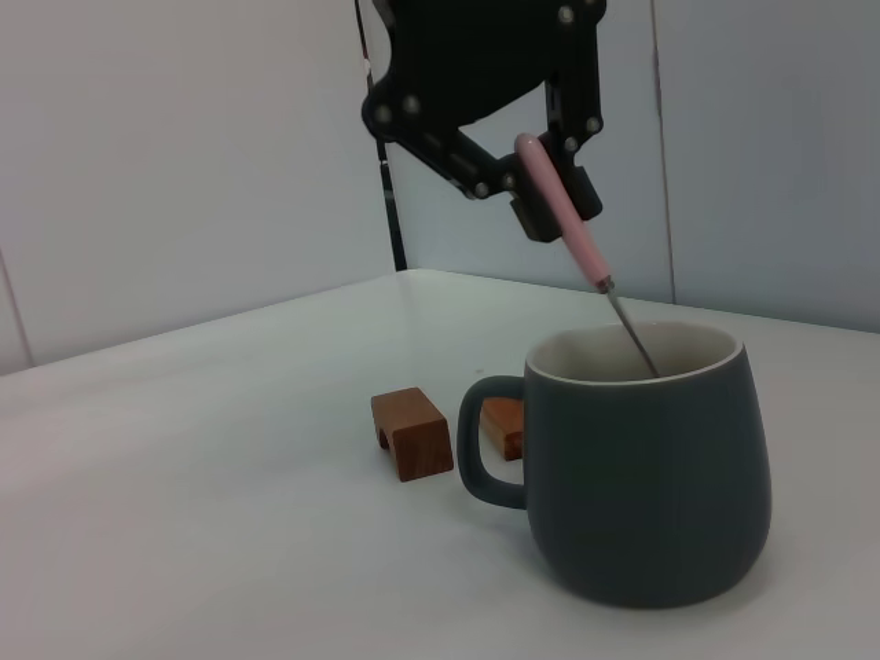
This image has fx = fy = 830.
* **more distant: the grey cup at pixel x=648, y=483 or the wooden block at pixel x=413, y=433:** The wooden block
* **the wooden block at pixel x=413, y=433 distance from the grey cup at pixel x=648, y=483:** 6.6 inches
* **the grey cup at pixel x=648, y=483 width estimate:** 4.9 inches
